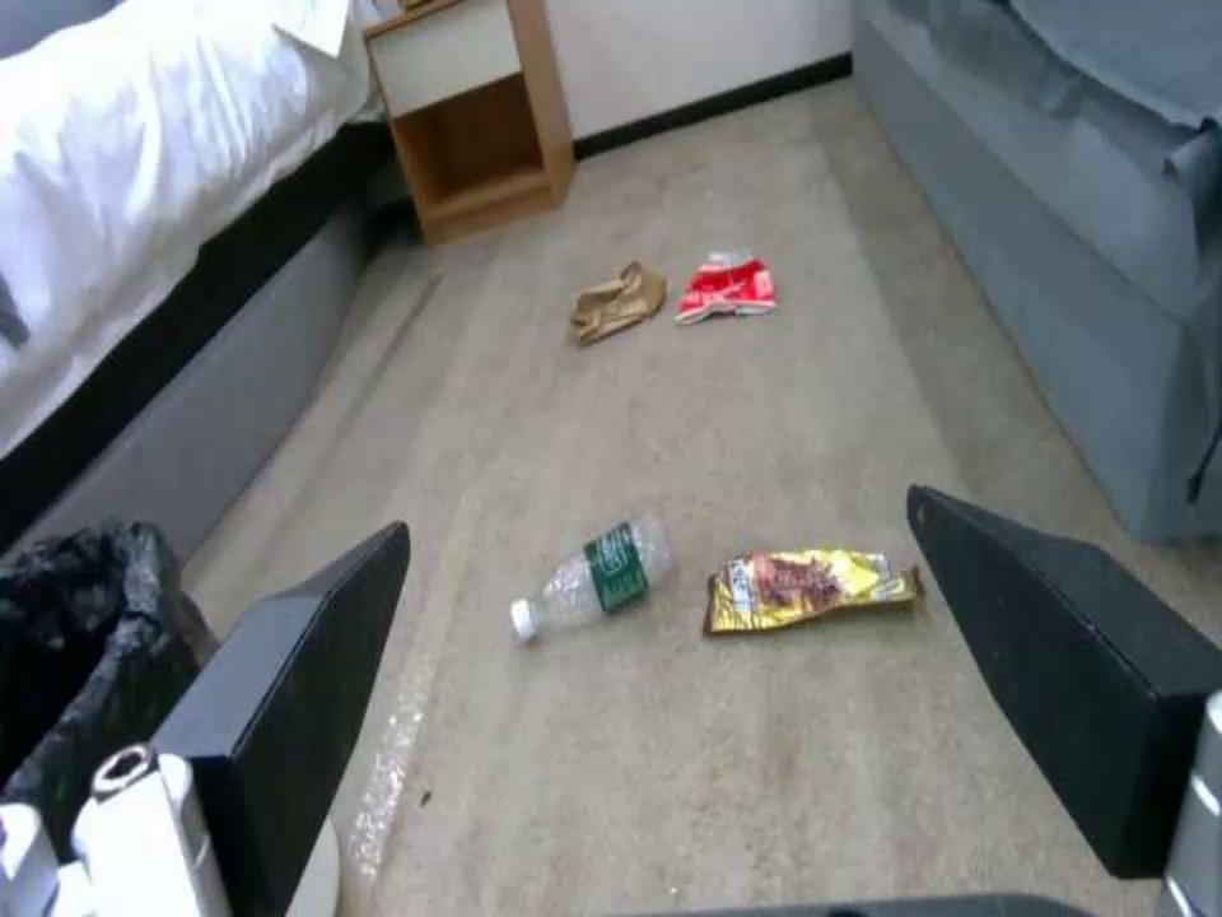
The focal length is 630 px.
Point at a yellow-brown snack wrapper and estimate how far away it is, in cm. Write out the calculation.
Pixel: (761, 590)
Endpoints: (709, 595), (917, 579)
Size in the image = sqrt((917 - 709)^2 + (595 - 579)^2) = 209 px
Physical size: about 19.9 cm
Depth = focal length * physical size / size in the image = 630 * 19.9 / 209 = 60.0 cm
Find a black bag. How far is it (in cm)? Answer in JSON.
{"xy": [103, 685], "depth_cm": 35.7}
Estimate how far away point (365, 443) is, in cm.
111.0
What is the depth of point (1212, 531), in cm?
53.6
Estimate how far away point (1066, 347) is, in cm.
63.8
